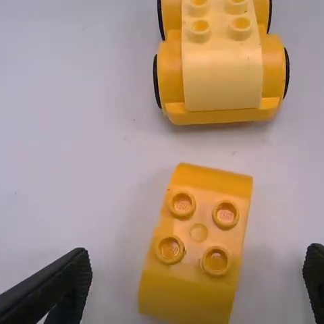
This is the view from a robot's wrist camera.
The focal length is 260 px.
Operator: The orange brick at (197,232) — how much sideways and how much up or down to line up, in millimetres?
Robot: 0 millimetres to the left, 10 millimetres up
